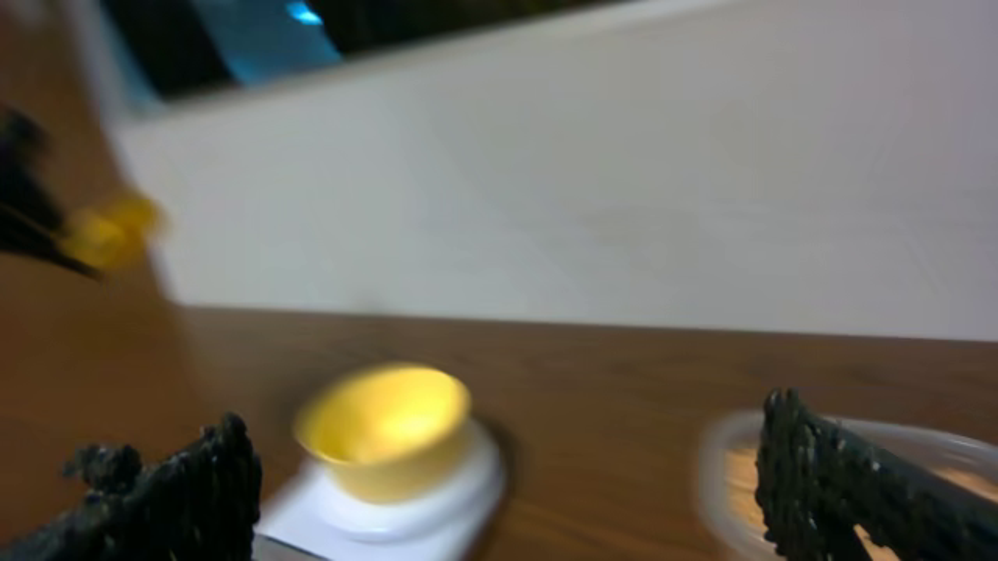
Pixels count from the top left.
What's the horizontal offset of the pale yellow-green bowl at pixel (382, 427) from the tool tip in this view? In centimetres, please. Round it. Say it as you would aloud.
nine centimetres left
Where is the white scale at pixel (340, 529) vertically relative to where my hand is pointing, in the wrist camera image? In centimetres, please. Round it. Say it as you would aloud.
twenty-two centimetres down
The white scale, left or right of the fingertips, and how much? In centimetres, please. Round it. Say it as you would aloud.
ten centimetres left
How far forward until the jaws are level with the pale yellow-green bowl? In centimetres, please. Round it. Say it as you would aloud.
twenty-five centimetres
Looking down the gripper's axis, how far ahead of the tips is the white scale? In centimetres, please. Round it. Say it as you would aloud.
seventeen centimetres
